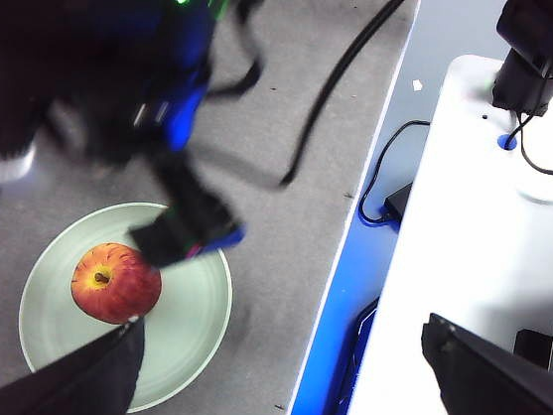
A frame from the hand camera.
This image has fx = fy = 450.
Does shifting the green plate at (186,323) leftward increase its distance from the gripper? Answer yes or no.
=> Yes
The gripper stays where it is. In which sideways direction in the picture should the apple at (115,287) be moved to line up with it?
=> right
